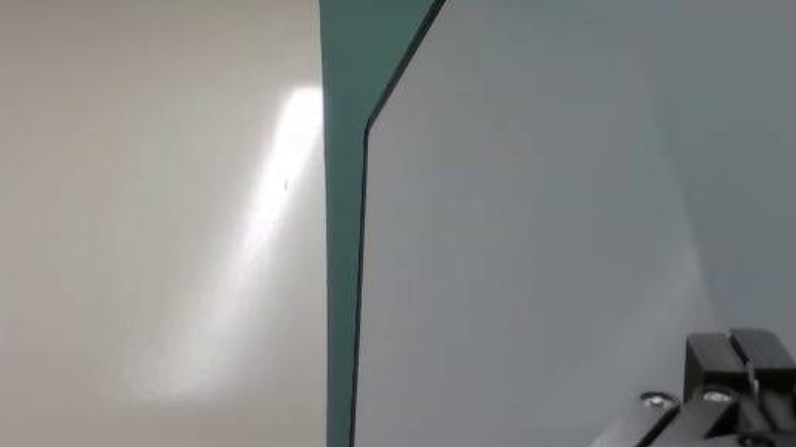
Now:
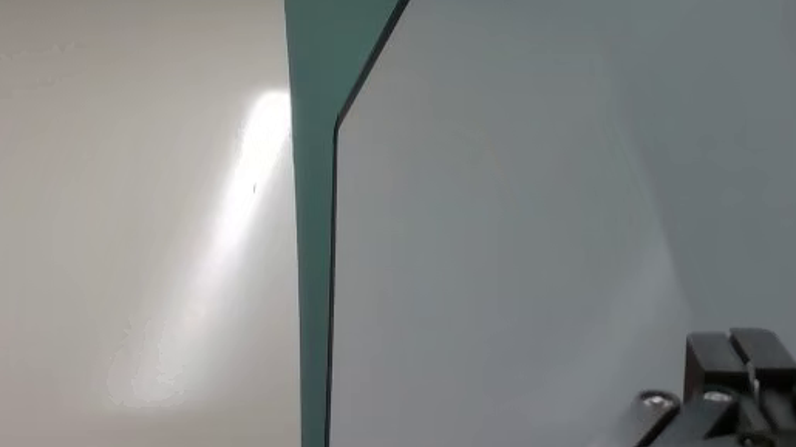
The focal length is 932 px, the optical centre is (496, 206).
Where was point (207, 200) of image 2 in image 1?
[239, 195]
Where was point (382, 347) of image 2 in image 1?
[410, 347]
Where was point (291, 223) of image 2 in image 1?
[321, 220]
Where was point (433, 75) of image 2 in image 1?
[467, 76]
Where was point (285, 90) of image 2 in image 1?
[317, 88]
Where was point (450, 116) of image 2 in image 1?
[483, 118]
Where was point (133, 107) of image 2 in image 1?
[168, 102]
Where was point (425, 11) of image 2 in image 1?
[460, 12]
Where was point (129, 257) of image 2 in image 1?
[161, 250]
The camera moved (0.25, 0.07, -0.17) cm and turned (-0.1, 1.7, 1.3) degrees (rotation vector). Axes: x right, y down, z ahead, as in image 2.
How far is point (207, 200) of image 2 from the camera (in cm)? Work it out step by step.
In image 1: (239, 195)
Lens distortion: small
Corrected for the turn = (239, 195) rotated by (0.1, -1.7, -1.3) degrees = (209, 199)
Parallax in x = 209 - 207 = 2 px, too small to triangulate
Depth by eye ~ 137.5 cm
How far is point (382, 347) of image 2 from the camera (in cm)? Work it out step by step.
In image 1: (410, 347)
Lens distortion: small
Corrected for the turn = (410, 347) rotated by (0.1, -1.7, -1.3) degrees = (385, 348)
Parallax in x = 385 - 382 = 3 px, too small to triangulate
Depth by eye ~ 69.7 cm
